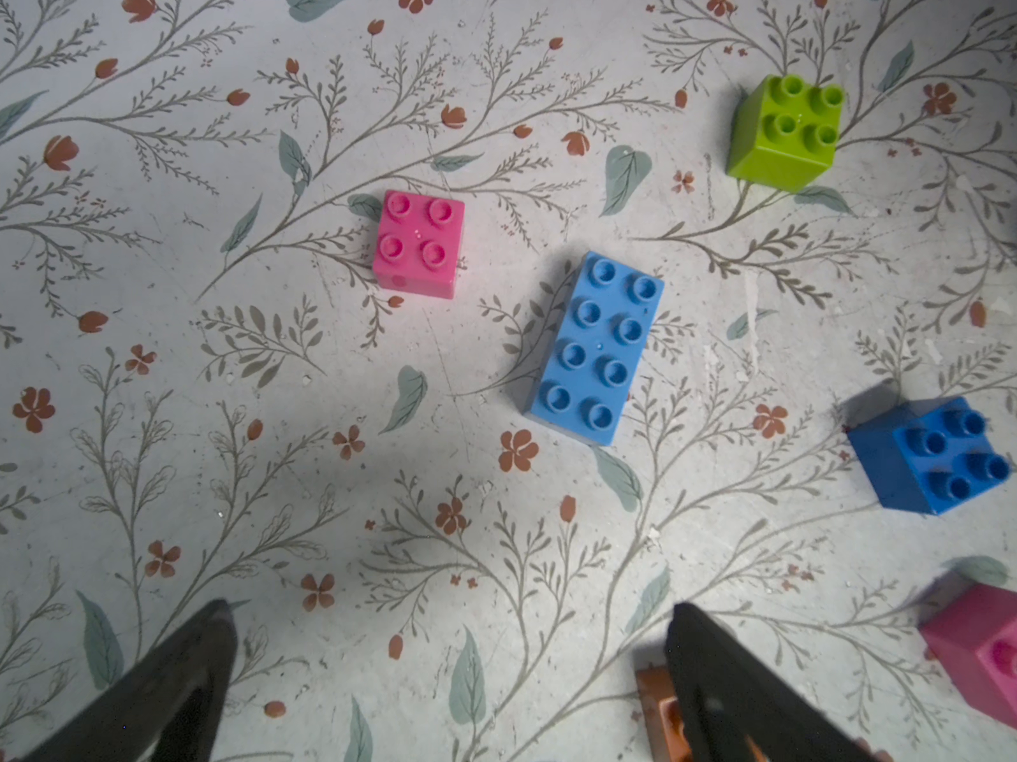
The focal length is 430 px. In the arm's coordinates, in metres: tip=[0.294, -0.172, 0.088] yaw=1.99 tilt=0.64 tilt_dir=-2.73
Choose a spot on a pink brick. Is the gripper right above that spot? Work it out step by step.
Pink brick: at (419, 244)
Spot straight below the gripper: (457, 554)
Gap right in the image ≈ -0.015 m
Gap up in the image ≈ 0.109 m
Image right, in the arm's axes = (cos(yaw), sin(yaw)) = (cos(1.99), sin(1.99)) = (-0.407, 0.913)
Image up, in the arm's axes = (-sin(yaw), cos(yaw)) = (-0.913, -0.407)
Move = gap right × image right + gap up × image up = -0.015 × (-0.407, 0.913) + 0.109 × (-0.913, -0.407) = (-0.093, -0.058) m
Target = tip + move = (0.294, -0.172) + (-0.093, -0.058) = (0.201, -0.230) m
Distance to move = √((-0.093)² + (-0.058)²) = 0.110 m
Lined up (within 0.02 m)? 0.110 ≥ 0.02, so no
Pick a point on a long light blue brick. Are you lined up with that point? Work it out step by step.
Long light blue brick: at (596, 346)
Spot straight below the gripper: (457, 554)
Gap right in the image ≈ 0.051 m
Gap up in the image ≈ 0.073 m
Image right, in the arm's axes = (cos(yaw), sin(yaw)) = (cos(1.99), sin(1.99)) = (-0.407, 0.913)
Image up, in the arm's axes = (-sin(yaw), cos(yaw)) = (-0.913, -0.407)
Move = gap right × image right + gap up × image up = 0.051 × (-0.407, 0.913) + 0.073 × (-0.913, -0.407) = (-0.087, 0.017) m
Target = tip + move = (0.294, -0.172) + (-0.087, 0.017) = (0.207, -0.155) m
Distance to move = √((-0.087)² + 0.017²) = 0.089 m
Lined up (within 0.02 m)? 0.089 ≥ 0.02, so no
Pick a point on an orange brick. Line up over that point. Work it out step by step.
Orange brick: at (658, 709)
Spot straight below the gripper: (457, 554)
Gap right in the image ≈ 0.068 m
Gap up in the image ≈ -0.046 m
Image right, in the arm's axes = (cos(yaw), sin(yaw)) = (cos(1.99), sin(1.99)) = (-0.407, 0.913)
Image up, in the arm's axes = (-sin(yaw), cos(yaw)) = (-0.913, -0.407)
Move = gap right × image right + gap up × image up = 0.068 × (-0.407, 0.913) + (-0.046) × (-0.913, -0.407) = (0.014, 0.081) m
Target = tip + move = (0.294, -0.172) + (0.014, 0.081) = (0.308, -0.091) m
Distance to move = √(0.014² + 0.081²) = 0.082 m
Lined up before moving (within 0.02 m)? 0.082 ≥ 0.02, so no
